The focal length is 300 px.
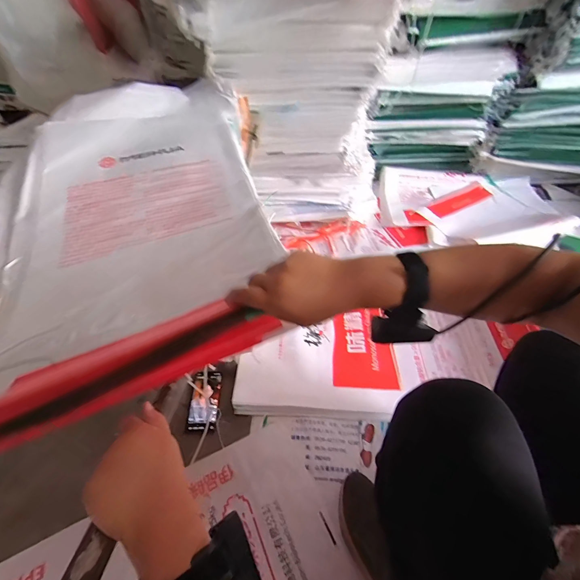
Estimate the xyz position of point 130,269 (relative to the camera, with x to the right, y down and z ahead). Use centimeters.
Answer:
(-32.4, -4.1, 60.9)

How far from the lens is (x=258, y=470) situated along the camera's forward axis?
70.6 cm

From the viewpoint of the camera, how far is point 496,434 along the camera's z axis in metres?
0.34

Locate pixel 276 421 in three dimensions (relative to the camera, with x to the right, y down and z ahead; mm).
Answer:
(-34, 342, 785)

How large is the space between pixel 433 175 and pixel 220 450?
5.139ft

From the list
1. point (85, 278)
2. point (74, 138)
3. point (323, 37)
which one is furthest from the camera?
point (323, 37)

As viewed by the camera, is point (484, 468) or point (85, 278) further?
point (85, 278)

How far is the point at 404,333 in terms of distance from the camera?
34.5 cm

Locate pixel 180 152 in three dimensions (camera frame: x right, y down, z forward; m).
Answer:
(-0.300, -0.375, 0.822)

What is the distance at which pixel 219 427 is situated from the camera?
30.06 inches

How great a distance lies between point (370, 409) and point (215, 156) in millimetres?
805

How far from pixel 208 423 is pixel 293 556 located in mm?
335

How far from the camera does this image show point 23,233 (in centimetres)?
69.0

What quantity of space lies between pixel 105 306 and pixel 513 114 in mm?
1809

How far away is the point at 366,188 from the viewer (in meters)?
1.28

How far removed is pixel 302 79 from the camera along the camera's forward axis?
1000 millimetres

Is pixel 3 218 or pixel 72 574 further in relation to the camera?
pixel 3 218

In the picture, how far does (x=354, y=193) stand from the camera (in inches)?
49.40

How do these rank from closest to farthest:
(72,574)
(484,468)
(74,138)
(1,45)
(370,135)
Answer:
(72,574) → (484,468) → (74,138) → (370,135) → (1,45)

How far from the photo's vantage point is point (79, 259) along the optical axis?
24.96 inches

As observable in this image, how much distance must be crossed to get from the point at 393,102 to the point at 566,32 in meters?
0.60

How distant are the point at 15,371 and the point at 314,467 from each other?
61.4 cm

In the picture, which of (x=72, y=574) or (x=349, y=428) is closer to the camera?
(x=72, y=574)
